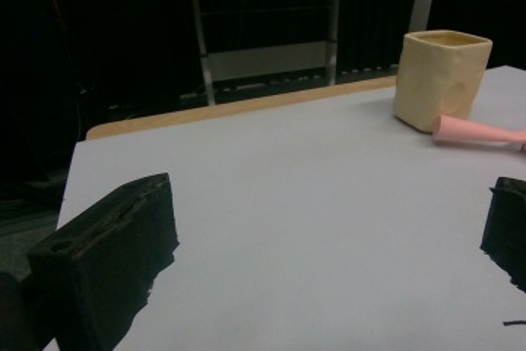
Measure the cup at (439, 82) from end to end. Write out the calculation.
Actual size ~ 14.2 cm
Edges: (430, 132), (450, 30)
Apparent size = sqrt((450 - 430)**2 + (132 - 30)**2) = 104 px
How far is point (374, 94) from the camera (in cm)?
53.7
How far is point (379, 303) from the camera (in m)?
0.215
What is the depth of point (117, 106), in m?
1.713
